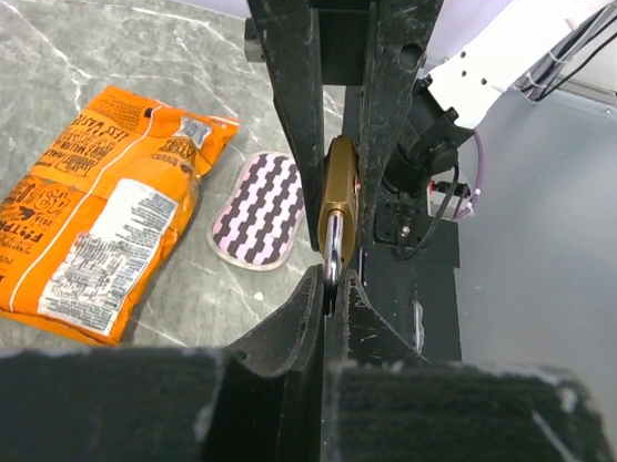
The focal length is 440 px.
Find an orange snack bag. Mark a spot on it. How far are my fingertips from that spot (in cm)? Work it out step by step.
Where the fingertips would meet: pixel (336, 278), depth ≈ 14.9 cm
Orange snack bag: pixel (100, 212), depth ≈ 41.1 cm
Ahead = object depth − fingertip depth = 41.1 − 14.9 = 26.2 cm
Right of the fingertips ≈ -23.6 cm
Down from the fingertips ≈ -3.1 cm
Distance = √(ahead² + right² + down²) = √(26.2² + (-23.6)² + (-3.1)²) = 35.4 cm
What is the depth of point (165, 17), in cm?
60.5
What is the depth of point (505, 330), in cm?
51.4
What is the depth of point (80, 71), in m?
0.522
